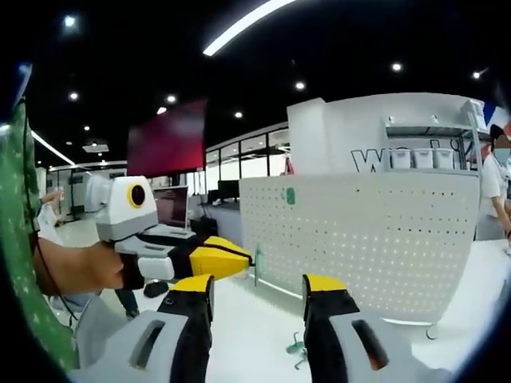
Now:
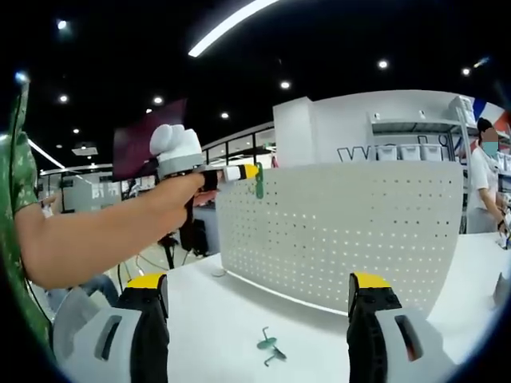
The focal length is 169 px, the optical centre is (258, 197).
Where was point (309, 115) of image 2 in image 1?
[323, 116]
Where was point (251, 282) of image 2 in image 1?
[272, 285]
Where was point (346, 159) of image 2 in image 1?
[359, 162]
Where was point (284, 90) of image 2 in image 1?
[298, 91]
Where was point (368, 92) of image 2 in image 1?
[381, 94]
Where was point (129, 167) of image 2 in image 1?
[145, 166]
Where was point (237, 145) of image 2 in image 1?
[250, 145]
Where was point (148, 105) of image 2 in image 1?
[161, 104]
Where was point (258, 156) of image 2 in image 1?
[271, 156]
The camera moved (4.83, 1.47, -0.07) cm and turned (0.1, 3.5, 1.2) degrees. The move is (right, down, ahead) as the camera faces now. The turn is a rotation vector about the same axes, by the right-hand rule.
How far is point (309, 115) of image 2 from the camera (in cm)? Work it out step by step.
In image 1: (323, 116)
Lens distortion: too large to triangulate
Depth by eye ≈ 250.4 cm
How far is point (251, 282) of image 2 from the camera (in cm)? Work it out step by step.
In image 1: (272, 285)
Lens distortion: too large to triangulate
Depth by eye ≈ 52.3 cm
